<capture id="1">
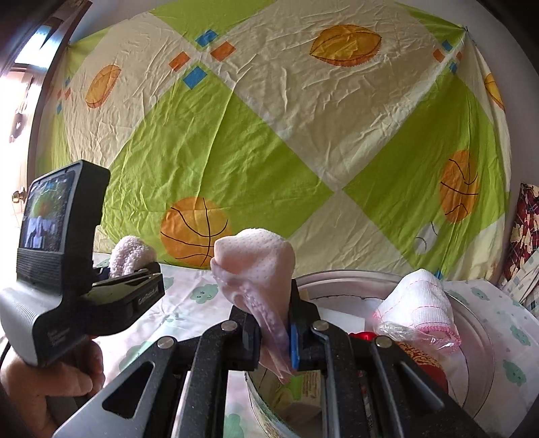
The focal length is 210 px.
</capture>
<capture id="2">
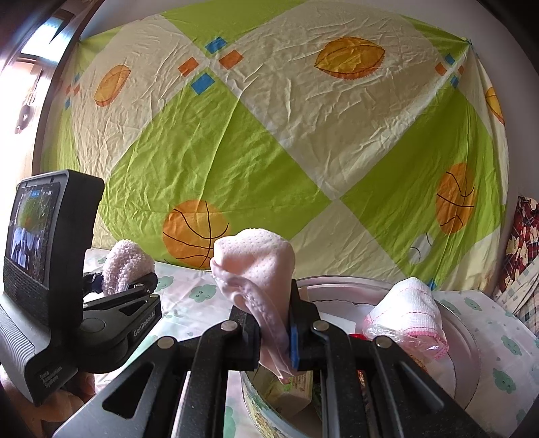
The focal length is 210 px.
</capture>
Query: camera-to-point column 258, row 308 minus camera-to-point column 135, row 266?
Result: about -7.8 centimeters
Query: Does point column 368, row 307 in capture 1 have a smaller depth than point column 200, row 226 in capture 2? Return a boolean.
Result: true
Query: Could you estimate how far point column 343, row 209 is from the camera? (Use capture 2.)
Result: about 35.6 centimeters
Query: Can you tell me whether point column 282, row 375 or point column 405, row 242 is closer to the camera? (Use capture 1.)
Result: point column 282, row 375
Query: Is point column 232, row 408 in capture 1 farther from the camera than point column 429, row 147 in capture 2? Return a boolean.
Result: false
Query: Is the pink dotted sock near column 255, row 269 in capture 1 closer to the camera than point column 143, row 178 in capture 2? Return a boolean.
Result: true
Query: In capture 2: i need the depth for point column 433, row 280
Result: about 36.7 centimeters
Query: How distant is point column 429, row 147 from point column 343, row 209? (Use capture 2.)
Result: about 23.7 centimeters
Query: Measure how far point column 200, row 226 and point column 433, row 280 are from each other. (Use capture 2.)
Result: about 52.8 centimeters
